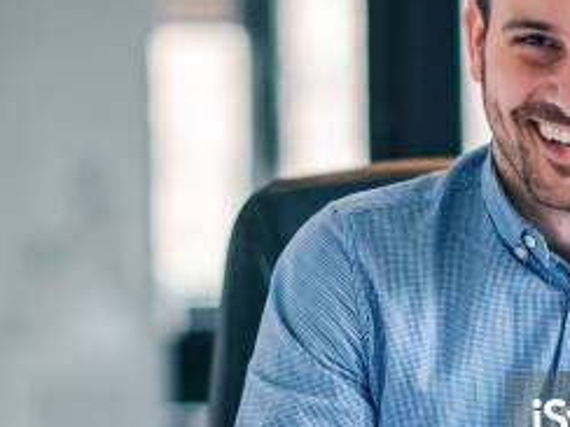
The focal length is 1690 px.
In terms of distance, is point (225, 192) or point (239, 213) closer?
point (239, 213)

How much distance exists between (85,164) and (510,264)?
1659 mm

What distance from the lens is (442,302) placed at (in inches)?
61.6

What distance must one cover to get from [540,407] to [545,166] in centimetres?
39

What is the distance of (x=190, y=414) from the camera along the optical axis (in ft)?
10.3

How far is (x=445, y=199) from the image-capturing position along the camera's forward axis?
1.65 meters

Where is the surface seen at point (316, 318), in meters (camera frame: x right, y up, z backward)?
(0.03, -0.10, -1.56)

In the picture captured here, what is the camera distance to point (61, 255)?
123 inches

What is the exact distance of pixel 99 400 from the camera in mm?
3153

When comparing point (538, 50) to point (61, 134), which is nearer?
point (538, 50)

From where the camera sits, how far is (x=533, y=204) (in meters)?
1.61

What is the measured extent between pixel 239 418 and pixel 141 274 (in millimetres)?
1604

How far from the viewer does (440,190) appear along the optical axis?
1.66m

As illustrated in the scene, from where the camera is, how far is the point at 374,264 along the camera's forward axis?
1587 millimetres

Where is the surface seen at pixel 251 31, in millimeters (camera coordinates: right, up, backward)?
(-65, 355, -3328)

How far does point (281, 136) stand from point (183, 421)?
0.58 m

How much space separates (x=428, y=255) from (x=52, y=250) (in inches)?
64.0

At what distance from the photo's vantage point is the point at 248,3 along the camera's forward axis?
3.34m

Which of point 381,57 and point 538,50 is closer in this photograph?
point 538,50

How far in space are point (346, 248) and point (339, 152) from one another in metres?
1.57

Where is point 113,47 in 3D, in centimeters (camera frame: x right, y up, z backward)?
(-31, 30, -312)
